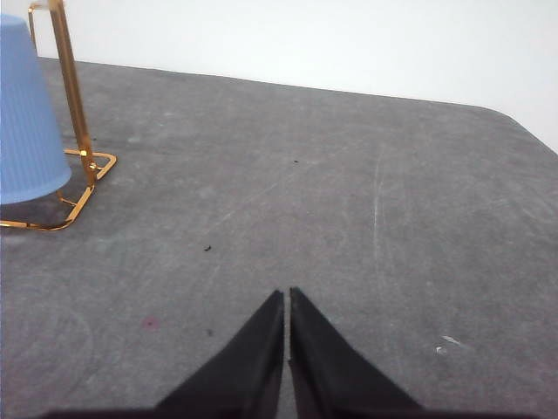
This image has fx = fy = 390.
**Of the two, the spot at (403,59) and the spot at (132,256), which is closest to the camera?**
spot at (132,256)

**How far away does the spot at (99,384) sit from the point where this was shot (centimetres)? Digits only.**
21.1

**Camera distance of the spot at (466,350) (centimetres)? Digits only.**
25.7

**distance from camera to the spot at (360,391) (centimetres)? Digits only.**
7.0

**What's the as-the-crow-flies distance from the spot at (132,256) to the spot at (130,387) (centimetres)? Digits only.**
10.7

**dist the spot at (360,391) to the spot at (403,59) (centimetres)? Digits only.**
67.6

